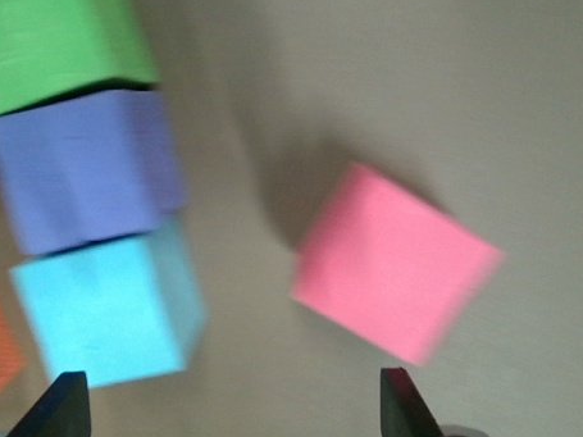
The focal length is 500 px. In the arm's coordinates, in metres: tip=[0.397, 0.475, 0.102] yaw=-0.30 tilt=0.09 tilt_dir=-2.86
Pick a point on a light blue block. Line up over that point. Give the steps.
Light blue block: pixel (115, 310)
Where the gripper would land: (260, 273)
Gap right in the picture ≈ -0.056 m
Gap up in the picture ≈ 0.004 m
Picture right, in the arm's axes = (cos(yaw), sin(yaw)) = (cos(-0.30), sin(-0.30)) = (0.955, -0.296)
Picture up, in the arm's axes = (-sin(yaw), cos(yaw)) = (0.296, 0.955)
Move = gap right · picture right + gap up · picture up = -0.056 · (0.955, -0.296) + 0.004 · (0.296, 0.955) = (-0.052, 0.020) m
Goal = tip + move = (0.397, 0.475) + (-0.052, 0.020) = (0.345, 0.495) m
Length of the move = √((-0.052)² + 0.020²) = 0.056 m
Already lined up (within 0.02 m)? 0.056 ≥ 0.02, so no
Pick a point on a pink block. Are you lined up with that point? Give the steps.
Pink block: pixel (391, 269)
Where the gripper would land: (260, 273)
Gap right in the picture ≈ 0.059 m
Gap up in the picture ≈ 0.021 m
Picture right, in the arm's axes = (cos(yaw), sin(yaw)) = (cos(-0.30), sin(-0.30)) = (0.955, -0.296)
Picture up, in the arm's axes = (-sin(yaw), cos(yaw)) = (0.296, 0.955)
Move = gap right · picture right + gap up · picture up = 0.059 · (0.955, -0.296) + 0.021 · (0.296, 0.955) = (0.063, 0.003) m
Goal = tip + move = (0.397, 0.475) + (0.063, 0.003) = (0.460, 0.478) m
Length of the move = √(0.063² + 0.003²) = 0.063 m
Lined up (within 0.02 m)? 0.063 ≥ 0.02, so no
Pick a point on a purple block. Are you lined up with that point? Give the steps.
Purple block: pixel (87, 169)
Where the gripper would land: (260, 273)
Gap right in the picture ≈ -0.065 m
Gap up in the picture ≈ 0.064 m
Picture right, in the arm's axes = (cos(yaw), sin(yaw)) = (cos(-0.30), sin(-0.30)) = (0.955, -0.296)
Picture up, in the arm's axes = (-sin(yaw), cos(yaw)) = (0.296, 0.955)
Move = gap right · picture right + gap up · picture up = -0.065 · (0.955, -0.296) + 0.064 · (0.296, 0.955) = (-0.043, 0.080) m
Goal = tip + move = (0.397, 0.475) + (-0.043, 0.080) = (0.354, 0.555) m
Length of the move = √((-0.043)² + 0.080²) = 0.091 m
Lined up (within 0.02 m)? 0.091 ≥ 0.02, so no
